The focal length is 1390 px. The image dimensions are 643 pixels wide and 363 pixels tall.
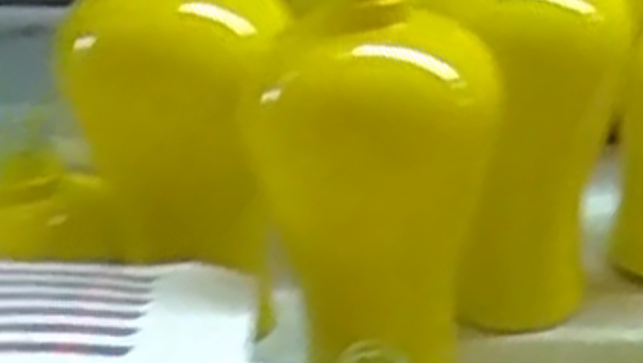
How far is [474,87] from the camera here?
1.780ft

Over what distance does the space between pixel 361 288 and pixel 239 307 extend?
7.1 centimetres

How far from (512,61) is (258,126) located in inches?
5.46

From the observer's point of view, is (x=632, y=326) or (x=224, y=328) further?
(x=632, y=326)

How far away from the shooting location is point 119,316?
518 mm

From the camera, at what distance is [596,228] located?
0.776 meters

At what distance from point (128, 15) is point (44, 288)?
0.126m

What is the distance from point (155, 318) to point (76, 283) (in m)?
0.055

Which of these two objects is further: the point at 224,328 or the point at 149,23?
the point at 149,23

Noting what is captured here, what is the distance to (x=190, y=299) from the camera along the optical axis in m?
0.530

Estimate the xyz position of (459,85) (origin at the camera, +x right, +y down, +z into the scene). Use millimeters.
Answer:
(54, -38, 545)

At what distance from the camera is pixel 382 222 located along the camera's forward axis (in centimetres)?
56.2

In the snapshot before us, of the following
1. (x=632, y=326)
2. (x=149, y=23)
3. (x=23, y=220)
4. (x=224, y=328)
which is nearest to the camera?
(x=224, y=328)

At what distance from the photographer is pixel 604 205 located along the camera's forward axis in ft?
2.532

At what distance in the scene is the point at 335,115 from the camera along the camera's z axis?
1.780 ft

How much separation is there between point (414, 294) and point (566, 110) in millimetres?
122

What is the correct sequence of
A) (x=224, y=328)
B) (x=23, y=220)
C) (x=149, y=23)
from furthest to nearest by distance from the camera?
(x=23, y=220) > (x=149, y=23) > (x=224, y=328)

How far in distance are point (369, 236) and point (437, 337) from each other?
2.64 inches

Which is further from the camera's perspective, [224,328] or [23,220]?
[23,220]

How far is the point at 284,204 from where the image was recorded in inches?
22.37

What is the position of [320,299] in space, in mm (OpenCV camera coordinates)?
(0, 50, 590)

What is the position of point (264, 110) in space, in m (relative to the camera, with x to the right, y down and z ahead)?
(-0.022, -0.028, 0.550)

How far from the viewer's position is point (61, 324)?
0.512 m
